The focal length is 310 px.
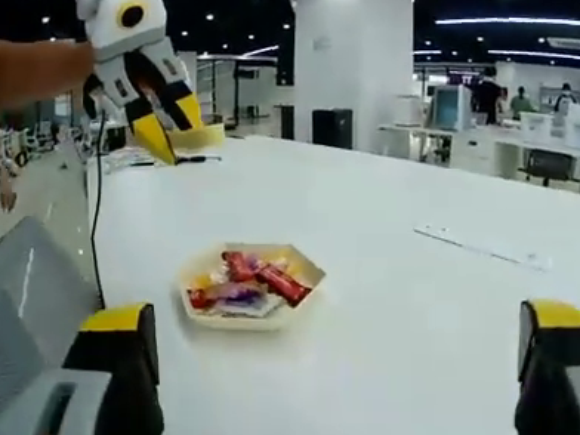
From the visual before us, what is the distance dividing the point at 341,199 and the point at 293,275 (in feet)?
1.378

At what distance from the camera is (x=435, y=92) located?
93.00 inches

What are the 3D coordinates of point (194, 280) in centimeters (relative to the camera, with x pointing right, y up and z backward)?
(-14.7, -9.8, -45.6)

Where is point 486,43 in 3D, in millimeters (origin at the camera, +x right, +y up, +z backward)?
(3605, 3189, -4288)

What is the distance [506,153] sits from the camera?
2217mm

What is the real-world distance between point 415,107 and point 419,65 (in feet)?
10.283

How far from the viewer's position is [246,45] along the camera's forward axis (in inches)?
199.93

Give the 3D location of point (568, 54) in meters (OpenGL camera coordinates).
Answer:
(5.432, 3.062, -3.615)

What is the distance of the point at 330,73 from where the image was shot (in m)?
3.082

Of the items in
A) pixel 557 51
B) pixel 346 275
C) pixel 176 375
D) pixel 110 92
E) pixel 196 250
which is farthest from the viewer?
pixel 557 51

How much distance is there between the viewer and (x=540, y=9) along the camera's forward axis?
107.69 inches

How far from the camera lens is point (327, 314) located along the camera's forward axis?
40.1 centimetres

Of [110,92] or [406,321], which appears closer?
[110,92]

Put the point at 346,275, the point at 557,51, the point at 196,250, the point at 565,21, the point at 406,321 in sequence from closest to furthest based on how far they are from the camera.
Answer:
the point at 406,321 → the point at 346,275 → the point at 196,250 → the point at 565,21 → the point at 557,51

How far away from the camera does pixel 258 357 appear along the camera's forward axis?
0.333 m

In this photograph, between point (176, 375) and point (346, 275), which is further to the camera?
point (346, 275)

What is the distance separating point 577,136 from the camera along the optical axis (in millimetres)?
1533

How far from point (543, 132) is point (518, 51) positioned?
13.785ft

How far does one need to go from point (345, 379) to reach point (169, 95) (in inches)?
12.79

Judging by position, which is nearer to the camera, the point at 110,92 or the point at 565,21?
the point at 110,92

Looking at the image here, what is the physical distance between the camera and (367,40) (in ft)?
8.993

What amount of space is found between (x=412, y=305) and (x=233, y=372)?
9.89 inches

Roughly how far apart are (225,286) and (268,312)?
70 millimetres
